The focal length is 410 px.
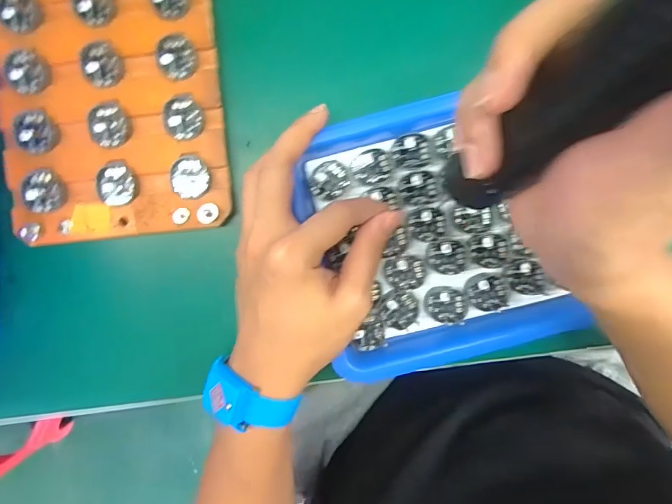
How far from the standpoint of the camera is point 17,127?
252 millimetres

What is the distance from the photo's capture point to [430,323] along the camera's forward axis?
0.29 meters

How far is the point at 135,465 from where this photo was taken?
1554 mm

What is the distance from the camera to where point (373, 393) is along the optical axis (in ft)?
1.38

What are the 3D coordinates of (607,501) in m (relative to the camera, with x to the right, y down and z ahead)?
(0.150, 0.137, 0.246)

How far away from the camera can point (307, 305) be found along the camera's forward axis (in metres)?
0.23

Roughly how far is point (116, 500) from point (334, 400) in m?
1.59

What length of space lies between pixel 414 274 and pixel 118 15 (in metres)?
0.27

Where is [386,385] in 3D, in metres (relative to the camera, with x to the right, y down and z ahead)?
(0.050, 0.135, 0.431)

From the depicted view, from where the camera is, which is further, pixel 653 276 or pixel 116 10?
pixel 116 10

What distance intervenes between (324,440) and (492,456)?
168 millimetres

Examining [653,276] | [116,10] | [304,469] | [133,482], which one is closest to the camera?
[653,276]

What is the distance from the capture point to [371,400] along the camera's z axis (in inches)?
16.45

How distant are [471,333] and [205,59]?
0.27 metres

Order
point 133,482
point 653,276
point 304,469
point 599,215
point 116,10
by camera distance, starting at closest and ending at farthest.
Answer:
point 599,215 → point 653,276 → point 116,10 → point 304,469 → point 133,482

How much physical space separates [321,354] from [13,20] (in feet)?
0.96

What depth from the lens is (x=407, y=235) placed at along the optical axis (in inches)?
11.41

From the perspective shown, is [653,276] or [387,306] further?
[387,306]

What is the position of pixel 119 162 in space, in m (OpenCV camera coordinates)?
(-0.145, -0.060, 0.265)

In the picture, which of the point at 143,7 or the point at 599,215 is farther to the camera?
the point at 143,7

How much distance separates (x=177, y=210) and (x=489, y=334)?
9.25 inches

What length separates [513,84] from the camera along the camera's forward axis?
0.13 m

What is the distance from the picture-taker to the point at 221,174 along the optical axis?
0.902 feet
